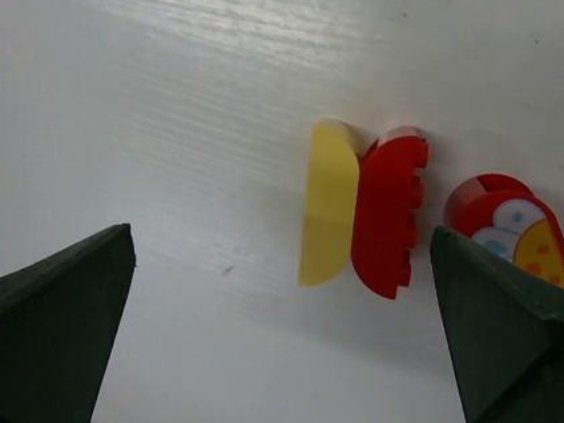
Question: The point at (x=85, y=254) or the yellow half-round at (x=327, y=204): which one is nearer the camera?
Answer: The point at (x=85, y=254) is in front.

Question: The point at (x=365, y=398) or the point at (x=506, y=201): which one is nearer the camera?
Answer: The point at (x=506, y=201) is in front.

Question: The point at (x=462, y=209) or the point at (x=101, y=253): which one is nearer the camera?
Answer: The point at (x=101, y=253) is in front.

Question: How far does the point at (x=168, y=65) lie from the point of view of this shot? No need to be exact.
Answer: Somewhere near 9 inches.

Question: What's the straight distance from the point at (x=101, y=253) over to the yellow half-round at (x=327, y=204)? No need to be exact.
Answer: Just about 4 inches.

Question: From this vantage point, how far off is the point at (x=277, y=99)? No need to be exact.
Answer: That's 9 inches.

